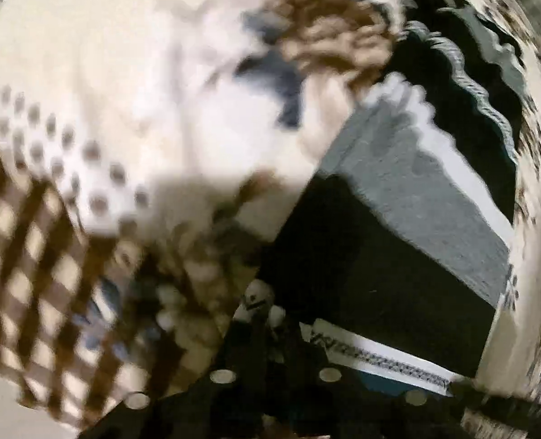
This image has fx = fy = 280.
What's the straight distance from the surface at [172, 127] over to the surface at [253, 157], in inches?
About 2 inches

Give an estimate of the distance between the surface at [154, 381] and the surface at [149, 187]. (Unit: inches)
About 4 inches

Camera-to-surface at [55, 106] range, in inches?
About 5 inches

